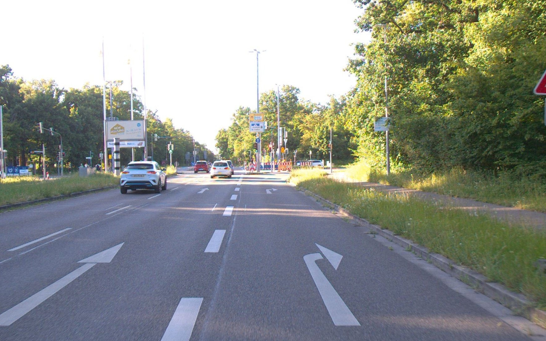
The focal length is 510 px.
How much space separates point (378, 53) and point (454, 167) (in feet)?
29.7

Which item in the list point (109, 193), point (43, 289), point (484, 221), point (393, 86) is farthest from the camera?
point (393, 86)

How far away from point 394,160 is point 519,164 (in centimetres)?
1628

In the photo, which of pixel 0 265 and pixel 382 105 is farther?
pixel 382 105

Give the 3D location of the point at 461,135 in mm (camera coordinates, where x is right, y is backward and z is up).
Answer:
(7253, -19447, 1273)

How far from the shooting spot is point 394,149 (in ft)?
98.7

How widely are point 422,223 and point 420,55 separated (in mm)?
20235

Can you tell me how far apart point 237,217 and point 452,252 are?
754 cm

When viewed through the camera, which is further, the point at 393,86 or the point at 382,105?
the point at 393,86

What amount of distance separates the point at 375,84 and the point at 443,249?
2172 cm

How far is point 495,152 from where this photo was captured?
19689 millimetres

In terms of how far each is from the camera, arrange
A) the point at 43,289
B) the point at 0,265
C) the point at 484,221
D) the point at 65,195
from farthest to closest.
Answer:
the point at 65,195 → the point at 484,221 → the point at 0,265 → the point at 43,289

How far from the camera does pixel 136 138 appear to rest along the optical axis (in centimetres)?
4168

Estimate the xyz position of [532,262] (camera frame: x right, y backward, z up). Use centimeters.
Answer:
(313, -612, -106)

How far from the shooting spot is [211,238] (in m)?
10.5

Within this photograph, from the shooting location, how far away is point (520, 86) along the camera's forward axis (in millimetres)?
18591

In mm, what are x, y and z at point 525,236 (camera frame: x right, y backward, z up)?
(3776, -7562, -941)

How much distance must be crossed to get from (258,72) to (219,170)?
21.9 meters

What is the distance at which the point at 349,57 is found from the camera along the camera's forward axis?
113 feet

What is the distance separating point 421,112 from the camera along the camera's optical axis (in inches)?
958

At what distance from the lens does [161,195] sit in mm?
22991

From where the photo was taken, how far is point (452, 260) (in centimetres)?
758
